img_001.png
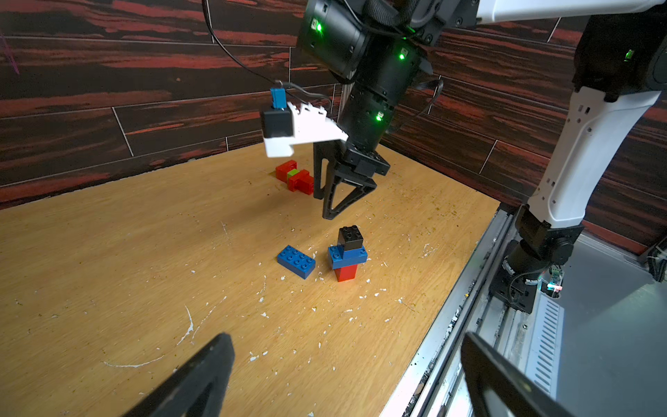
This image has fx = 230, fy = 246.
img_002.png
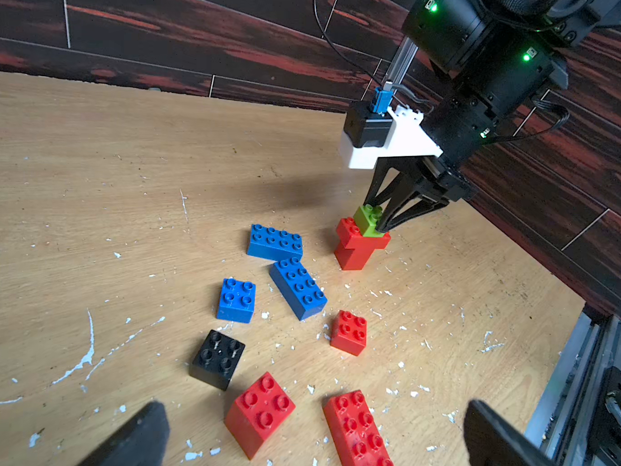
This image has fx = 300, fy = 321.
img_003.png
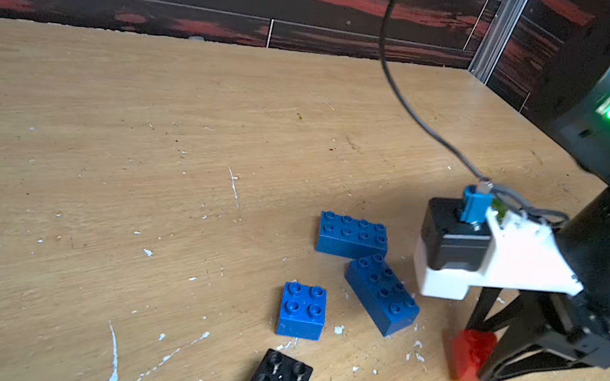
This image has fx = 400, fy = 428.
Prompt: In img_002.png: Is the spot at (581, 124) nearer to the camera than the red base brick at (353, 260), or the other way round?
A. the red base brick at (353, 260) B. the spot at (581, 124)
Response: A

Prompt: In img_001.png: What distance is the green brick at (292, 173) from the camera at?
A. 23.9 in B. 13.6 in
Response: A

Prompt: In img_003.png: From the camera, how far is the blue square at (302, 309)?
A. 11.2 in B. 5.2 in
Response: A

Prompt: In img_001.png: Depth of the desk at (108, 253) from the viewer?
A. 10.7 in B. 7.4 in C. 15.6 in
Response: C

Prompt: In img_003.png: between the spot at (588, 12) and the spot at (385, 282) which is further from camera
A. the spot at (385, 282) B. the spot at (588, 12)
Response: B

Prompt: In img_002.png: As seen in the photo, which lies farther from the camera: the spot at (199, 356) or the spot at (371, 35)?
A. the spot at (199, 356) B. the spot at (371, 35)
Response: B

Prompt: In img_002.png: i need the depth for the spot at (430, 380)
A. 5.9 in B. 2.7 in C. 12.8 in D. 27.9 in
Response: C

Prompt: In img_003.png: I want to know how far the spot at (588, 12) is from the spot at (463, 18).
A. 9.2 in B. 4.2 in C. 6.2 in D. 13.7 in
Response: A

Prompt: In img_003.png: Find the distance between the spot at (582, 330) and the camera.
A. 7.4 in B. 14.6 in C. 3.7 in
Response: A

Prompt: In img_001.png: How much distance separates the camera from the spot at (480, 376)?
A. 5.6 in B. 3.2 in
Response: B

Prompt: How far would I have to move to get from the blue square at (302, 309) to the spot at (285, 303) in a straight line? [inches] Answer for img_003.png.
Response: 0.5 in.

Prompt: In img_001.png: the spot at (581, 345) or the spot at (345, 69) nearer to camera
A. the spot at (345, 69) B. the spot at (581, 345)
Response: A

